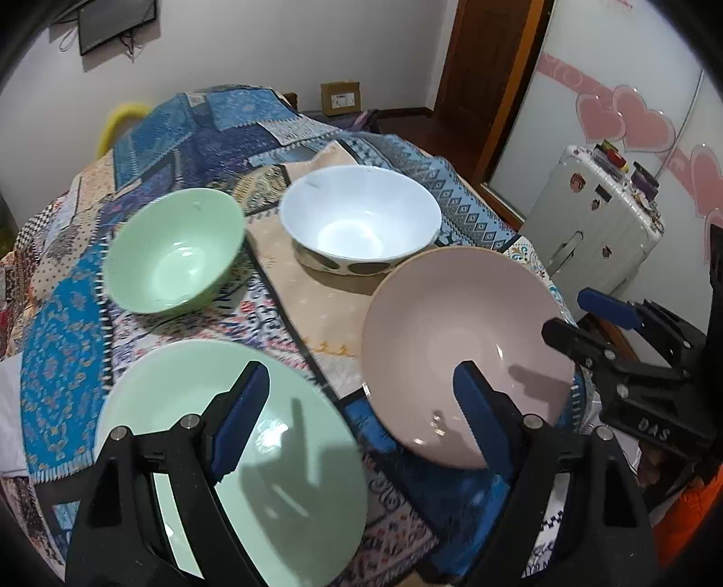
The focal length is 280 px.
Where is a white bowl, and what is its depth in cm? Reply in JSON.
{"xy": [362, 221], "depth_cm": 29.0}
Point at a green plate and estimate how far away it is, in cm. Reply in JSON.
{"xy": [271, 474], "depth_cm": 14.0}
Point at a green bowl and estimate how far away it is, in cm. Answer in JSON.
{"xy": [176, 253], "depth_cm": 24.1}
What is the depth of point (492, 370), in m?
0.203
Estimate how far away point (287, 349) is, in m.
0.196
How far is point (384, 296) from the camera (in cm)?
19.1
